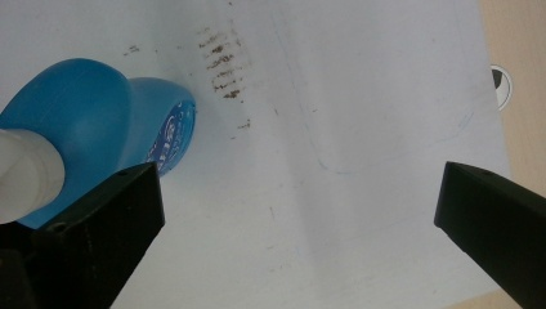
point 465,274 farther than point 133,110 by (centimeters) = 18.3
point 165,148 depth (from camera) (centimeters) = 20.8
measured distance point 201,110 to point 165,148 (centimeters) = 8.2
point 350,75 camera depth (centimeters) = 28.2
range to point 398,107 (centimeters) = 28.9
point 201,110 depth (from camera) (centimeters) = 27.9
Distance (point 350,75, point 465,274) (centimeters) = 26.4
